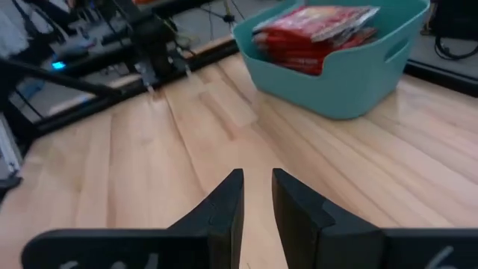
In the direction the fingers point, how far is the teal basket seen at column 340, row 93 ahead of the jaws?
22.6 cm
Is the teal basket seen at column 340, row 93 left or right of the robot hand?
Right
